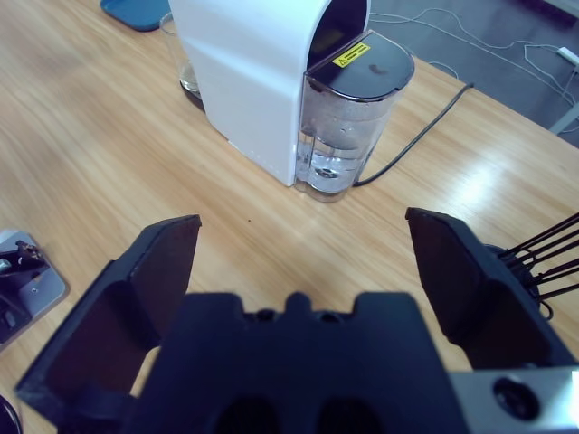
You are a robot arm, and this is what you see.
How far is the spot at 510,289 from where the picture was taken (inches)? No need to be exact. 3 inches
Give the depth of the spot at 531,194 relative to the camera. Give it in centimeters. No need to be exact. 40 centimeters
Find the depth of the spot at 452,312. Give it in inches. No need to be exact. 3 inches
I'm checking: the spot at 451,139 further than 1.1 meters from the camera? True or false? False
